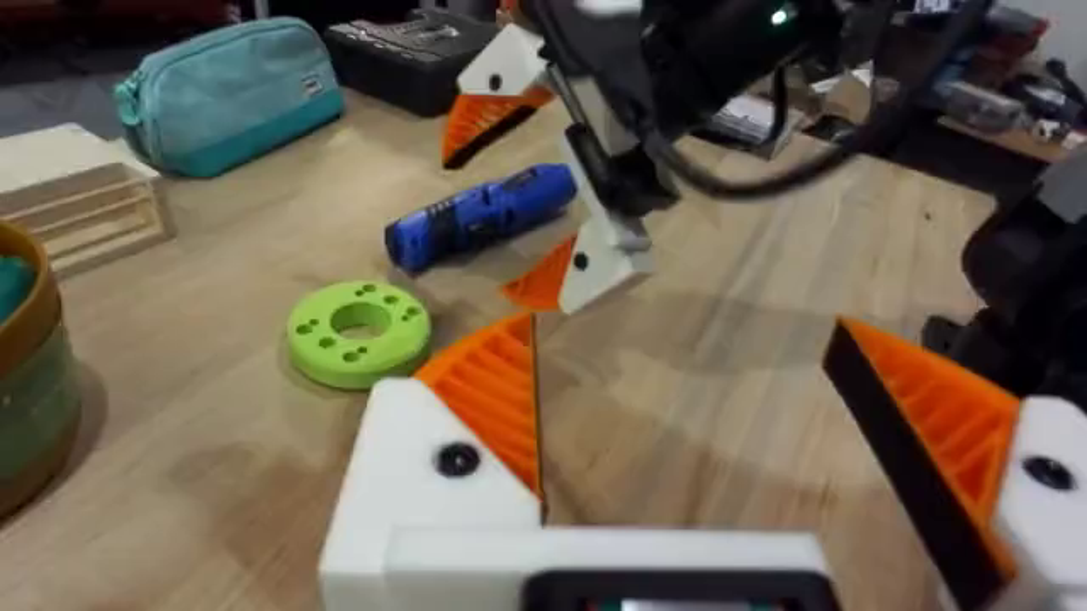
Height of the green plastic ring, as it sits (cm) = 2.1
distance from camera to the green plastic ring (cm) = 39.4
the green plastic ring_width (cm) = 8.4
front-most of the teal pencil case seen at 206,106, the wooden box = wooden box
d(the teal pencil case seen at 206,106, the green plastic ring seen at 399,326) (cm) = 29.8
